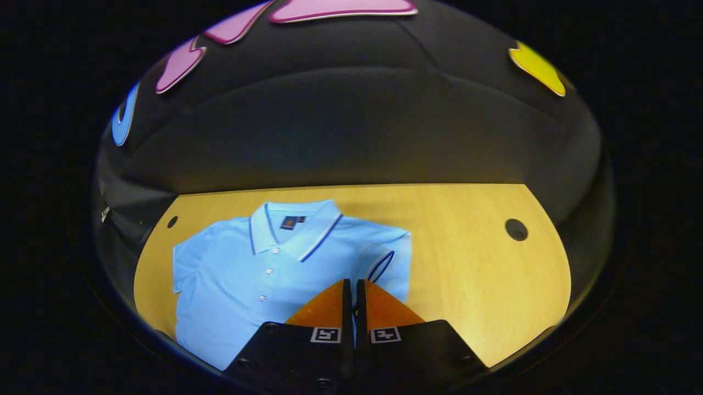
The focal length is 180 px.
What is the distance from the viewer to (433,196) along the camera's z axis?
283mm

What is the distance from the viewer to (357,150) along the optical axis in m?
0.250

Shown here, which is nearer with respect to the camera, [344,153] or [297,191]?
[344,153]

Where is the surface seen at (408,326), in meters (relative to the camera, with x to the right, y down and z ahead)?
(0.028, 0.069, 0.061)

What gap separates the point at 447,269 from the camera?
0.180m

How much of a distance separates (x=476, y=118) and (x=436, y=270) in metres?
0.242

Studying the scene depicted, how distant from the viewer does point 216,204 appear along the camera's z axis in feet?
1.086

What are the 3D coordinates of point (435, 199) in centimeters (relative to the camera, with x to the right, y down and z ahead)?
(14.3, -0.6, 27.7)

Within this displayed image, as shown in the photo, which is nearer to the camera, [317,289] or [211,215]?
[317,289]

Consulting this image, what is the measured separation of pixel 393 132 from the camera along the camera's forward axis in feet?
0.714

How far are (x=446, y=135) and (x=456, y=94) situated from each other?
0.076 meters

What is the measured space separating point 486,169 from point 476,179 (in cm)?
3.3

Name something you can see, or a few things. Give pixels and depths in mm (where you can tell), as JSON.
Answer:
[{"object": "light-blue polo shirt", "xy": [247, 285], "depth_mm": 189}, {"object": "sleeve", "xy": [384, 263]}]

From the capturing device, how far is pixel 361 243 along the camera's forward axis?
23.2 centimetres

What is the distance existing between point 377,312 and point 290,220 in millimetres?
223

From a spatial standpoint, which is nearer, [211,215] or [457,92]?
[457,92]

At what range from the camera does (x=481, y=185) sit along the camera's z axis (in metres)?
0.291

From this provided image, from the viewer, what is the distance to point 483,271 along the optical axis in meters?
0.162
